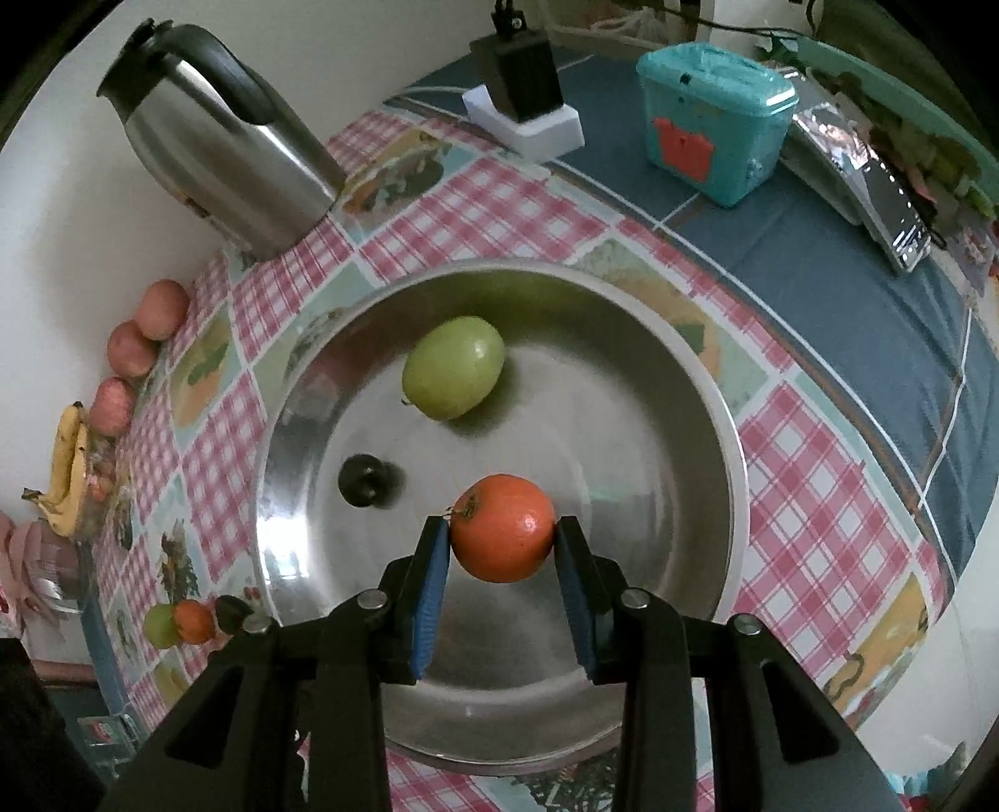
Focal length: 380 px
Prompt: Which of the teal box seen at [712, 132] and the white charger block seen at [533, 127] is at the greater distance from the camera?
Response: The more distant is the white charger block.

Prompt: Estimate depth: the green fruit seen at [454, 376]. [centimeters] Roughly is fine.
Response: Around 16 centimeters.

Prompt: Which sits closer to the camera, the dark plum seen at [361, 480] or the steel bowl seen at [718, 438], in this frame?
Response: Going with the steel bowl.

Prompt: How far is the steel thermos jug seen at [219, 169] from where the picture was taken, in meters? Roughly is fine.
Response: Looks like 0.19 meters.

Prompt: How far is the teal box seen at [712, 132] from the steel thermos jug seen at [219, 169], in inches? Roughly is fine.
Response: Approximately 14 inches.

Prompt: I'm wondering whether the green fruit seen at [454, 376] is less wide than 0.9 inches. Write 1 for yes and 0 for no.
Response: 0

